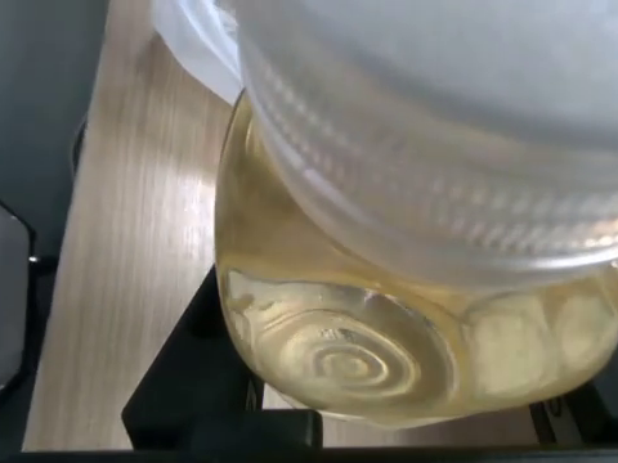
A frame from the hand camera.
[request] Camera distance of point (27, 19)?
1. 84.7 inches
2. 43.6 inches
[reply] 2
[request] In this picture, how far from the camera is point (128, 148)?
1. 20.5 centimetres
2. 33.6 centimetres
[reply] 2
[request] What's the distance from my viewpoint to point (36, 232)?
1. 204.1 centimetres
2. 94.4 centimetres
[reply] 2
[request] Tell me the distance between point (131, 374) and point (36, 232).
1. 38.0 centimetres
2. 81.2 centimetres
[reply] 2
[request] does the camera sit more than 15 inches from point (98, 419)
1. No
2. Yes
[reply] 1
